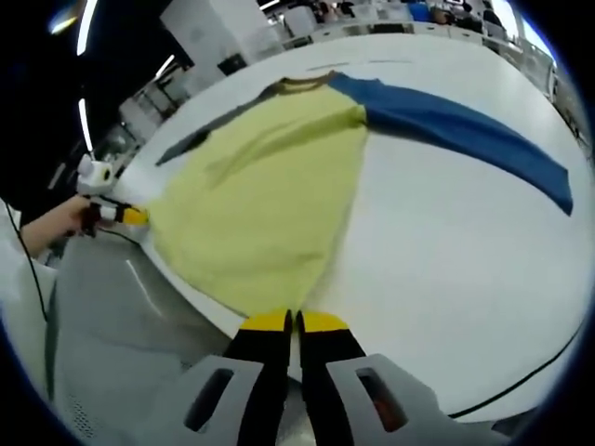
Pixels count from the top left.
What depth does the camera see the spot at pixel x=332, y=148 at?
199 millimetres
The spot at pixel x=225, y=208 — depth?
221 millimetres
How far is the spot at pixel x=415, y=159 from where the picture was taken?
152 millimetres
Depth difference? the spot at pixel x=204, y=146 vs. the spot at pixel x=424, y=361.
286 millimetres
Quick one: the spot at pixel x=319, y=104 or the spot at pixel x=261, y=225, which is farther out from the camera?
the spot at pixel x=319, y=104
